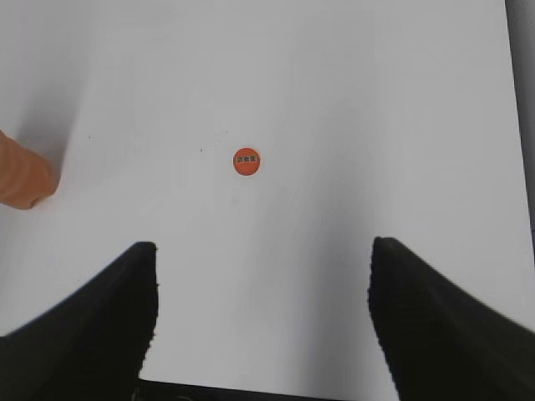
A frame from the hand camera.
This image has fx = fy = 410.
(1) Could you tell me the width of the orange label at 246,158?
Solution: 0.029 m.
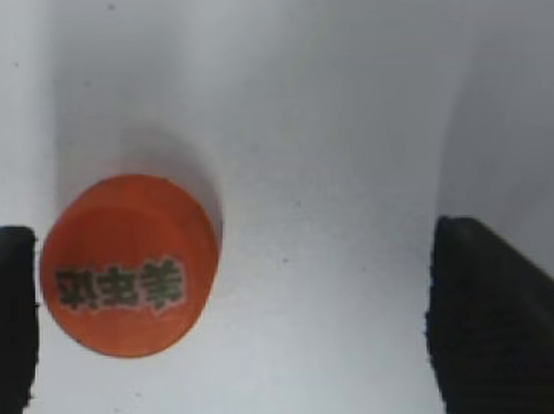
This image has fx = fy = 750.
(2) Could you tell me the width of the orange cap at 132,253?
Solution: 0.028 m.
